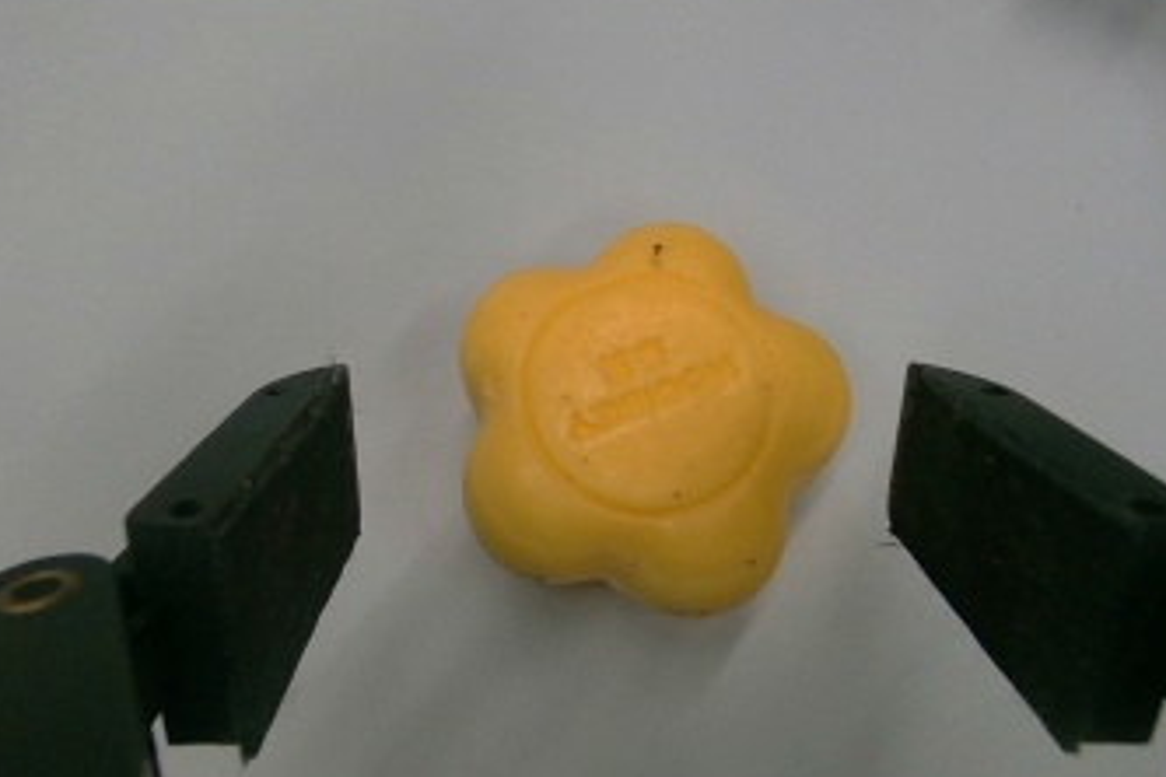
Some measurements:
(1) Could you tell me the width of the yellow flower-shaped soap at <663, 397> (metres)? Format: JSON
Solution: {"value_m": 0.059}
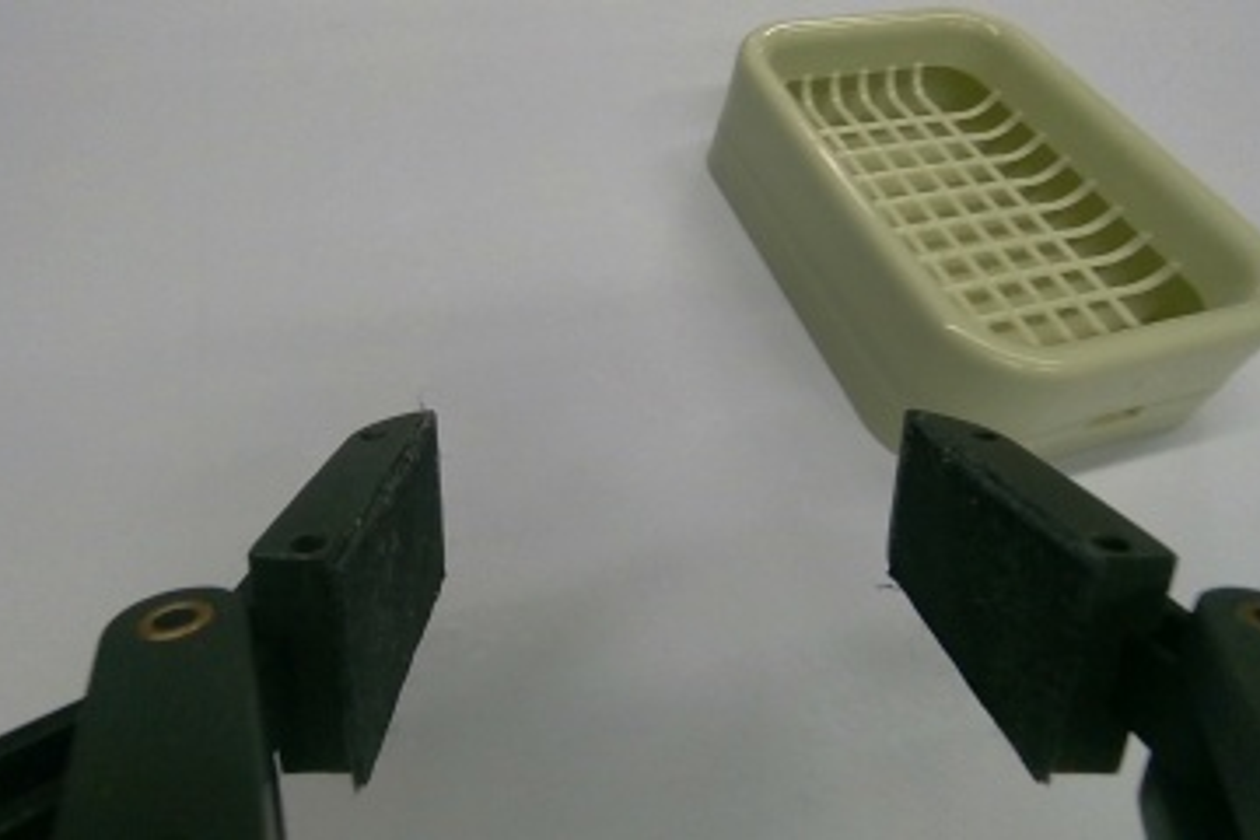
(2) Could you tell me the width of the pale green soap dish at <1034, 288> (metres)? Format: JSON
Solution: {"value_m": 0.128}
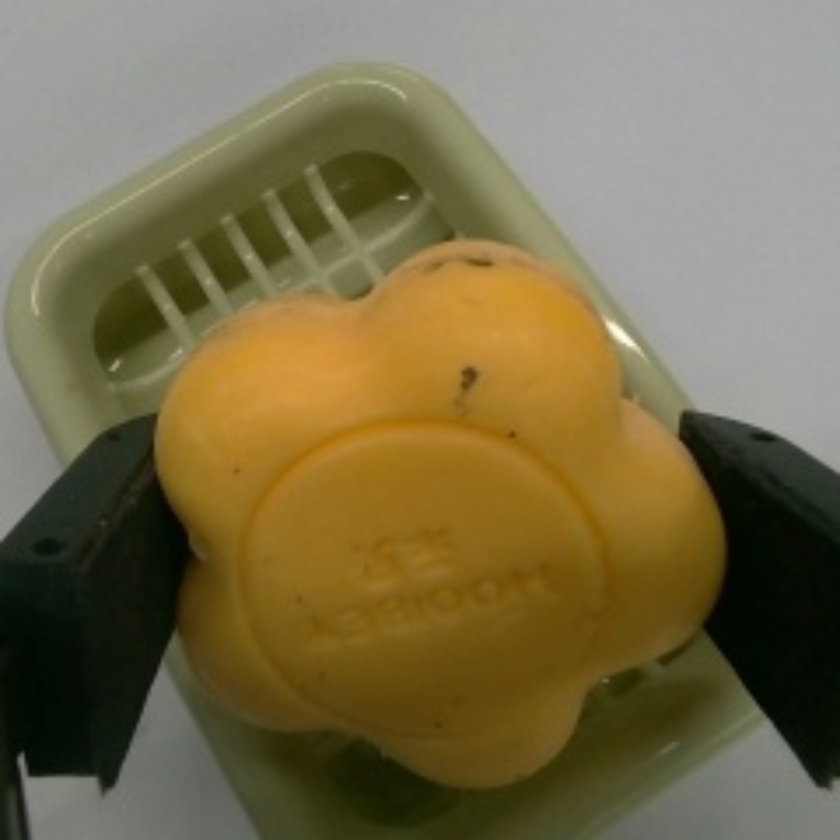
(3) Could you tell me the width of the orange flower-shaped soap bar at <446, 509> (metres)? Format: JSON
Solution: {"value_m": 0.049}
